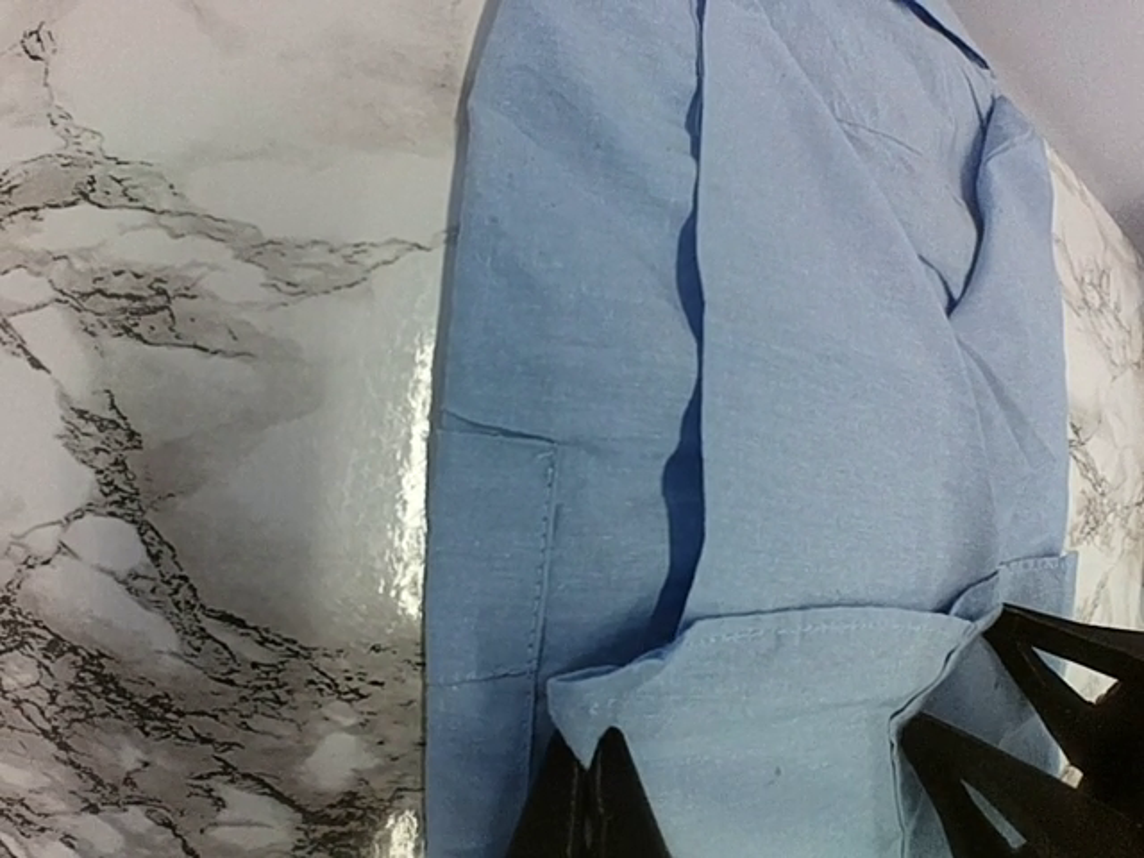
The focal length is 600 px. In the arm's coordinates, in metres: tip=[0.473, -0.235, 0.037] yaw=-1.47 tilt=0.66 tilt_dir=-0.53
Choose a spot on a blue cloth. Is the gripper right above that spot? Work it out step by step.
Blue cloth: pixel (748, 465)
Where the gripper would land: (536, 707)
Offset right in the image: about 0.048 m
Offset up in the image: about 0.050 m
Image right, in the arm's axes = (cos(yaw), sin(yaw)) = (cos(-1.47), sin(-1.47)) = (0.101, -0.995)
Image up, in the arm's axes = (-sin(yaw), cos(yaw)) = (0.995, 0.101)
Move = offset right * image right + offset up * image up = 0.048 * (0.101, -0.995) + 0.050 * (0.995, 0.101) = (0.055, -0.043) m
New position = tip + move = (0.473, -0.235) + (0.055, -0.043) = (0.528, -0.278) m
Length of the move = sqrt(0.055^2 + (-0.043)^2) = 0.070 m
Lined up (within 0.02 m)? 0.070 >= 0.02, so no
